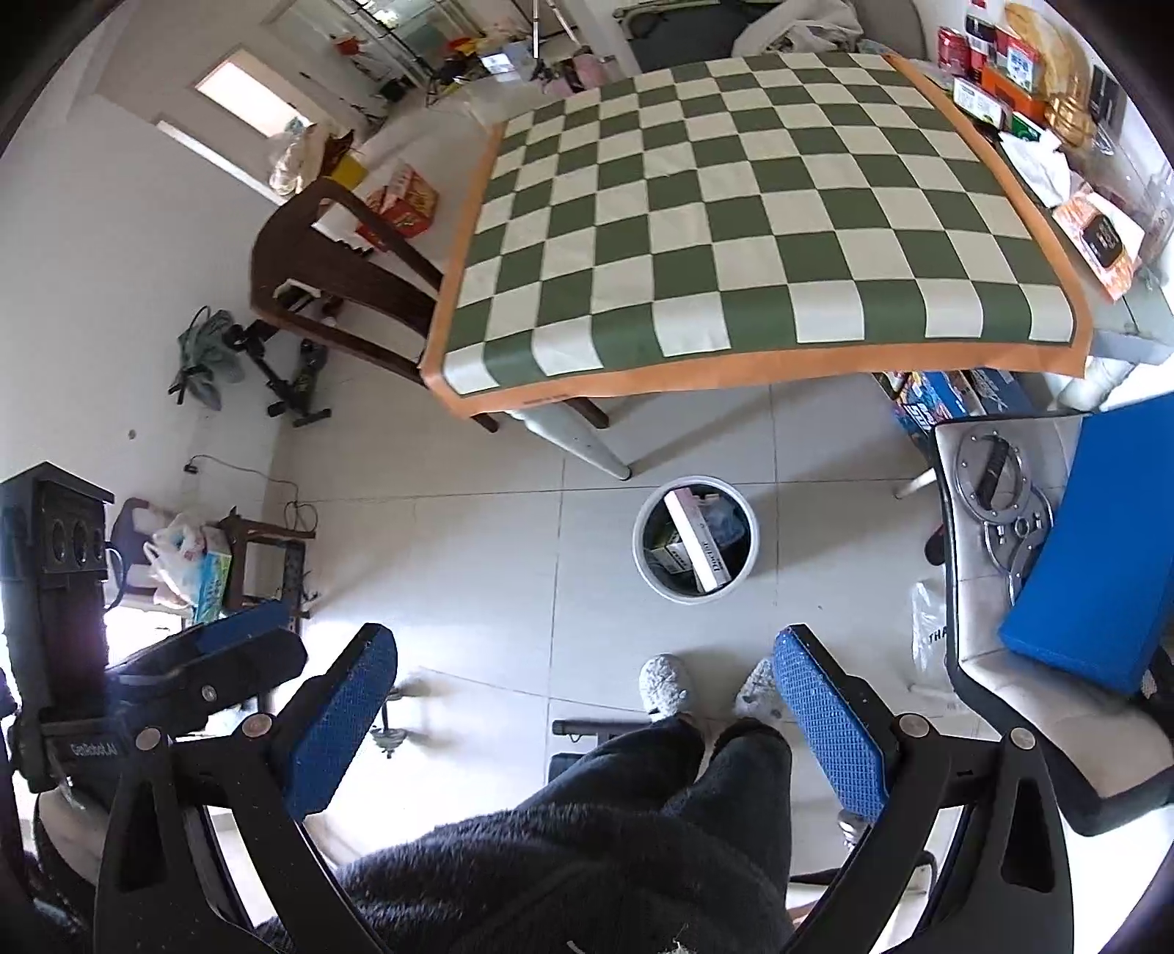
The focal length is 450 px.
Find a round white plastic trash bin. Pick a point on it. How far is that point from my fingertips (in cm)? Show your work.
Where the fingertips would meet: at (587, 624), depth ≈ 12.9 cm
Round white plastic trash bin: at (654, 577), depth ≈ 86.9 cm
Ahead = object depth − fingertip depth = 86.9 − 12.9 = 74.0 cm
Right of the fingertips ≈ 13.6 cm
Down from the fingertips ≈ 11.5 cm
Straight-line distance = √(ahead² + right² + down²) = √(74.0² + 13.6² + 11.5²) = 76.1 cm
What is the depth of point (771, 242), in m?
0.413
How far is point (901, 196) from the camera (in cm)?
35.0
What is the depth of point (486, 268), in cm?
58.7
